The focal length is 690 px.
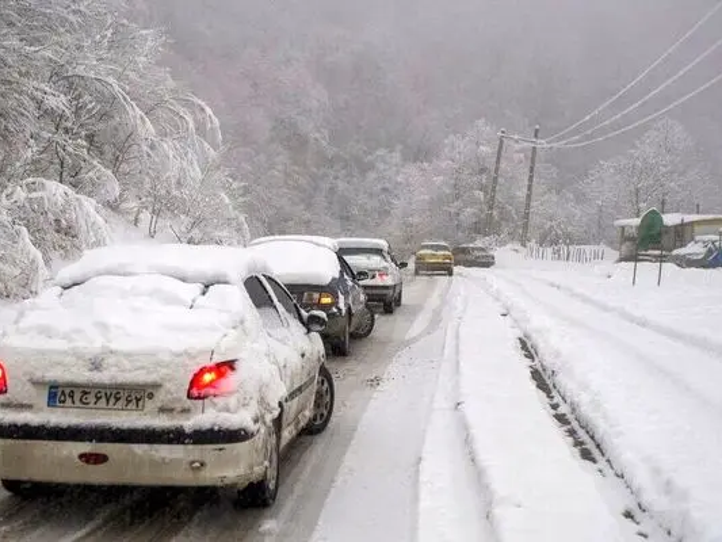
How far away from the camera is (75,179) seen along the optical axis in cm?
1641

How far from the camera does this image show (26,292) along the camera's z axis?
1240cm

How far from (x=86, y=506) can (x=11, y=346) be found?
45.1 inches

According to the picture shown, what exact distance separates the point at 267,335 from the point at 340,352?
5535mm

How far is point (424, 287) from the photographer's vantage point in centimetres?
2433

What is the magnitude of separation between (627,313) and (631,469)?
33.5 feet

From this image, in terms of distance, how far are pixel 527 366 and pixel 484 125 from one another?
65523mm

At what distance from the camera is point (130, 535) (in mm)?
3870

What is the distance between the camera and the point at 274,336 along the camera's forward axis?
4.79 meters

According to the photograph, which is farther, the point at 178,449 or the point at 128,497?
the point at 128,497

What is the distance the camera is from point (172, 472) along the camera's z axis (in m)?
3.71

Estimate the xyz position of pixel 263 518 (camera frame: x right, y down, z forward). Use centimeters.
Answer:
(-59, 149, 417)

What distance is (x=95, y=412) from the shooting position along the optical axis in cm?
374

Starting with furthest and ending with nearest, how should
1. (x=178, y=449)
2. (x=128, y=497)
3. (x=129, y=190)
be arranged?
(x=129, y=190)
(x=128, y=497)
(x=178, y=449)

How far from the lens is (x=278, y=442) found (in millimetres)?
4465

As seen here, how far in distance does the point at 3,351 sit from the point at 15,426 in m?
0.43

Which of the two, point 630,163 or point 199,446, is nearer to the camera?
point 199,446

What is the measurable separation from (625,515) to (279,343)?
8.05ft

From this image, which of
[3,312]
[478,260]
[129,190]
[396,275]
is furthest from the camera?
[478,260]

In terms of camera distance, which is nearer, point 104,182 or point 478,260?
point 104,182

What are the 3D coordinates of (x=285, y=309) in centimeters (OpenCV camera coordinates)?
(-61, 31, 555)

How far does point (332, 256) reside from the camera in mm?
10516

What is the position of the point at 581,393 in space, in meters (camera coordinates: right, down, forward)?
(2.26, 1.25, 7.07)
